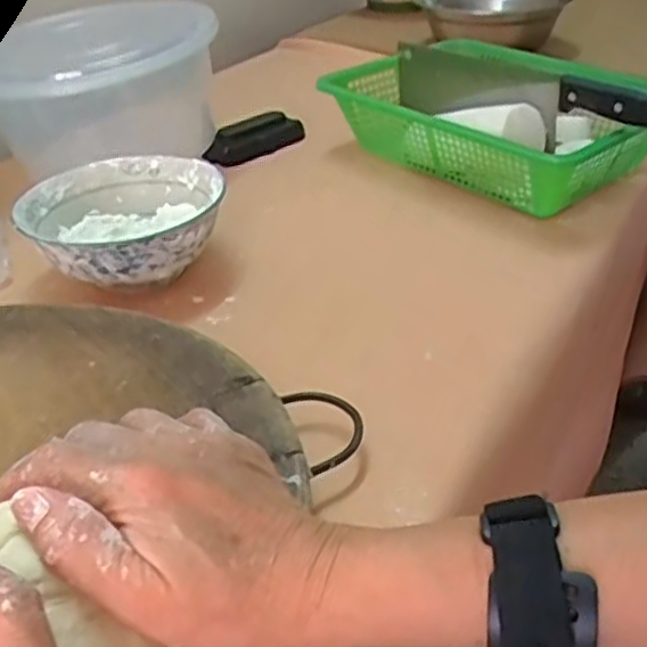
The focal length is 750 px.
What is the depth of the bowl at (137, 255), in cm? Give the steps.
Endpoints: (11, 218), (216, 218)
Real size ≈ 15.6 cm
Size in pixels = 216 − 11 = 205 px
Distance = focal length × real size / size in pixels = 750 × 15.6 / 205 = 57.1 cm
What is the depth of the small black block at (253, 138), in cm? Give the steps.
Endpoints: (202, 157), (301, 122)
Real size ≈ 11.0 cm
Size in pixels = √((301 − 202)² + (157 − 122)²) = 105 px
Distance = focal length × real size / size in pixels = 750 × 11.0 / 105 = 78.6 cm
